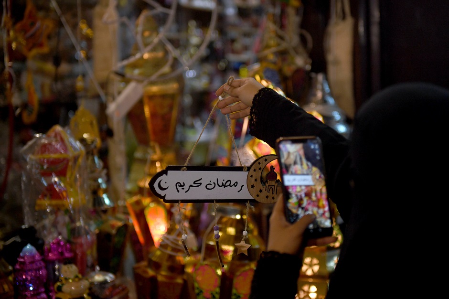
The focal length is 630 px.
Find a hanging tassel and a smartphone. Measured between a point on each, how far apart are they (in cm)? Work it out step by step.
Hanging tassel: pixel (217, 235), depth: about 113.9 cm
Smartphone: pixel (304, 182), depth: about 98.8 cm
Offset across the image: about 17.4 cm
Depth offset = 113.9 - 98.8 = 15.1 cm
Total distance = sqrt(offset across the image^2 + depth offset^2) = sqrt(17.4^2 + 15.1^2) = 23.0 cm
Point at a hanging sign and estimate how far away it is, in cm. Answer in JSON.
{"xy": [214, 183], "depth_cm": 112.3}
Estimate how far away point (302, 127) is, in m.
1.113
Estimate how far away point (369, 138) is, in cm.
92.9
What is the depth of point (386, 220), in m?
0.925
